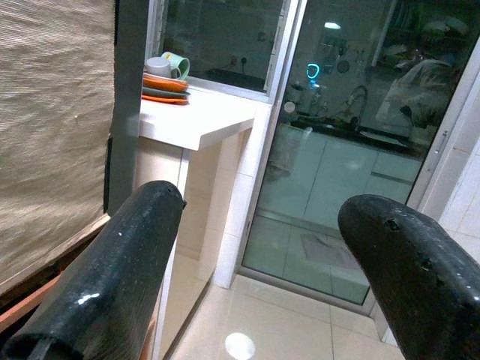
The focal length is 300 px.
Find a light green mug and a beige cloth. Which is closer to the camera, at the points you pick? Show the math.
Light green mug: pixel (178, 63), depth ~ 93.9 cm
Beige cloth: pixel (55, 43), depth ~ 30.0 cm
Comparison: 30.0 < 93.9
Closer to the camera: beige cloth
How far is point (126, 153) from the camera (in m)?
0.479
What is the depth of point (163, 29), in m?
1.097
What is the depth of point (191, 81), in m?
1.071
